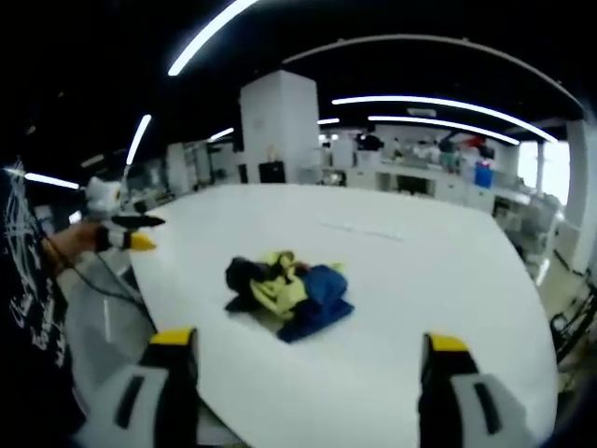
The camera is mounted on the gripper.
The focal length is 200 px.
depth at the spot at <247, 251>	20.9 inches
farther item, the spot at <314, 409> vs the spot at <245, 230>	the spot at <245, 230>
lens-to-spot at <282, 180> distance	111.6 inches
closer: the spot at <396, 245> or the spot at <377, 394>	the spot at <377, 394>
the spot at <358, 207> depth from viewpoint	32.3 inches
